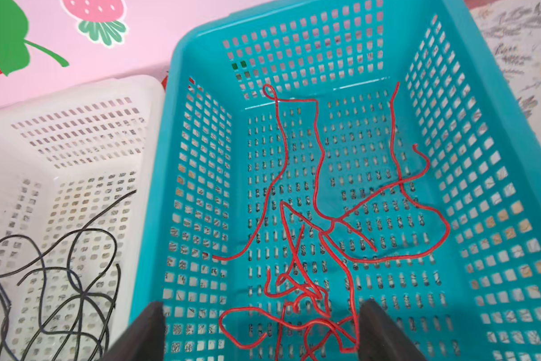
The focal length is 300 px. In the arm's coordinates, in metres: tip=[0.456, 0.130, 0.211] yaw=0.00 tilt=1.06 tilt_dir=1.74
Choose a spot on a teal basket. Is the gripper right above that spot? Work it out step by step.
Teal basket: pixel (507, 307)
Spot straight below the gripper: (325, 338)
Gap right in the picture ≈ 0.123 m
Gap up in the picture ≈ 0.013 m
Picture right, in the arm's axes = (cos(yaw), sin(yaw)) = (cos(0.00), sin(0.00)) = (1.000, 0.000)
Picture up, in the arm's axes = (-sin(yaw), cos(yaw)) = (0.000, 1.000)
Move = gap right · picture right + gap up · picture up = 0.123 · (1.000, 0.000) + 0.013 · (0.000, 1.000) = (0.123, 0.013) m
Goal = tip + move = (0.456, 0.130) + (0.123, 0.013) = (0.579, 0.143) m
Length of the move = √(0.123² + 0.013²) = 0.124 m
Lined up (within 0.02 m)? 0.124 ≥ 0.02, so no
